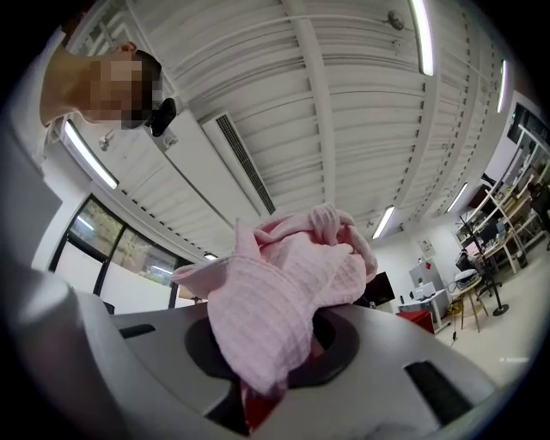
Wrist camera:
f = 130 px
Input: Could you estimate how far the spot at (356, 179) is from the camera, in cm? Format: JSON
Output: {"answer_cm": 192.8}
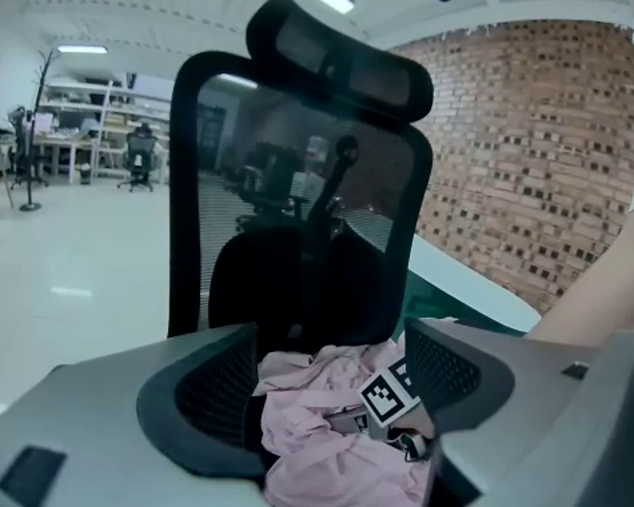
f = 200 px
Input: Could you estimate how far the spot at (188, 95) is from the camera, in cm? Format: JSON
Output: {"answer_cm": 21.2}
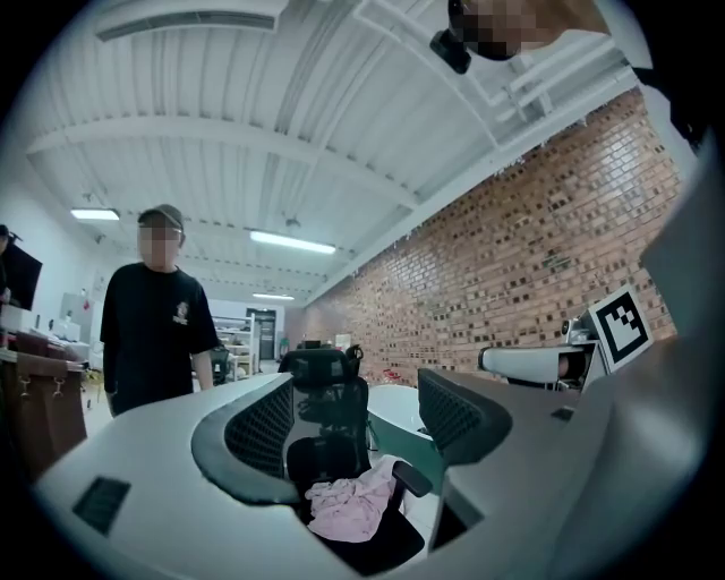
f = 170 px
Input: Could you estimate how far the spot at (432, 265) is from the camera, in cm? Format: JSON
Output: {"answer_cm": 172.9}
